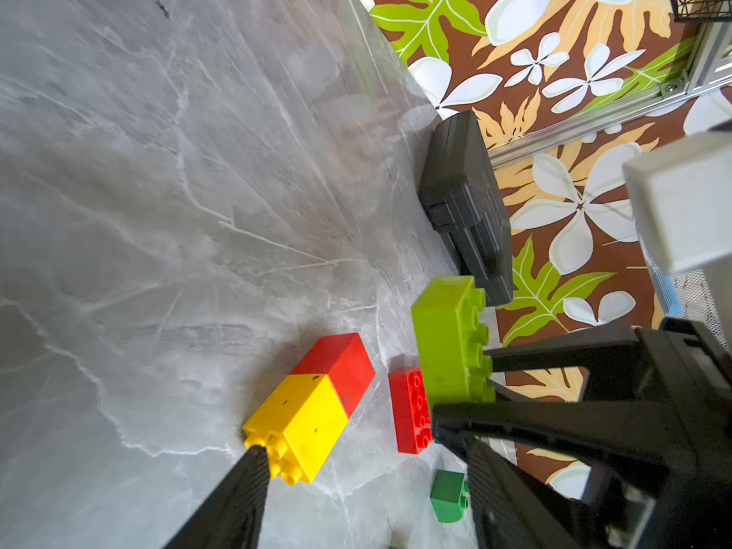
the lime-green long brick at x=451, y=336 sideways distance from gripper: Right: 3.3cm.
tool tip to the yellow brick at x=299, y=423: 7.2cm.
the lime-green long brick at x=451, y=336 observed depth: 12.5cm.
Gripper-view vertical move to the lime-green long brick at x=451, y=336: Up.
